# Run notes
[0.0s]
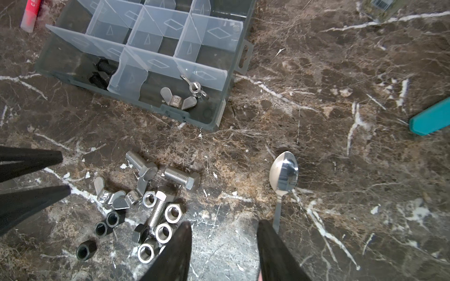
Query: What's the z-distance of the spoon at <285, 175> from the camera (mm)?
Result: 197 mm
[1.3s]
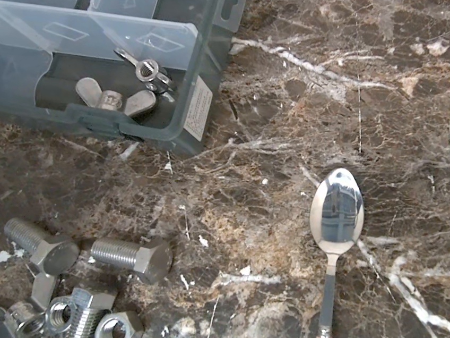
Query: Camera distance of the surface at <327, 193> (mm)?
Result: 219 mm
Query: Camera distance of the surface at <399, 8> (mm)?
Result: 255 mm
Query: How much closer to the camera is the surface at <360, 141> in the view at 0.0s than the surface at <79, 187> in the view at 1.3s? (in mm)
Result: 97 mm
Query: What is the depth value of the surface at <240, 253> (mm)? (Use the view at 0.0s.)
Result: 207 mm
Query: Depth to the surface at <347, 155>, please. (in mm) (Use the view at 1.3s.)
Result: 240 mm
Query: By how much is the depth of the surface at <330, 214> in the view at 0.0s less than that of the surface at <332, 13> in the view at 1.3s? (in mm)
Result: 74 mm
